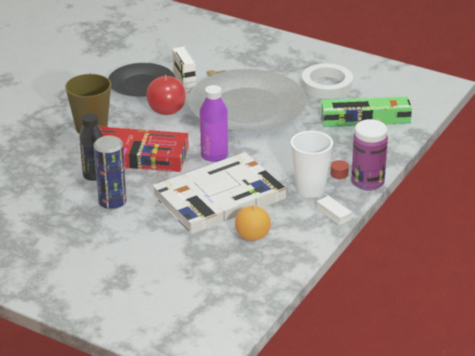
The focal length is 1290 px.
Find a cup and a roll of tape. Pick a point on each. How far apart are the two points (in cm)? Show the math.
Cup: at (311, 162), depth ≈ 237.0 cm
Roll of tape: at (327, 90), depth ≈ 270.5 cm
Gap across the image ≈ 16.4 cm
Depth gap = 270.5 - 237.0 = 33.5 cm
Total distance = sqrt(gap across the image^2 + depth gap^2) = sqrt(16.4^2 + 33.5^2) = 37.3 cm
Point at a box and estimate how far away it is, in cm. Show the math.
Location: (184, 67)
Edge pixels: (183, 47), (185, 88)
Span in pixels = sqrt((185 - 183)^2 + (88 - 47)^2) = 41 px
True span ≈ 9.2 cm
Depth = focal length * true span / span in pixels = 1290 * 9.2 / 41 = 289.5 cm
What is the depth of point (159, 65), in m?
2.808
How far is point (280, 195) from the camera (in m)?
2.413
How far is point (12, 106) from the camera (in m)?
2.700
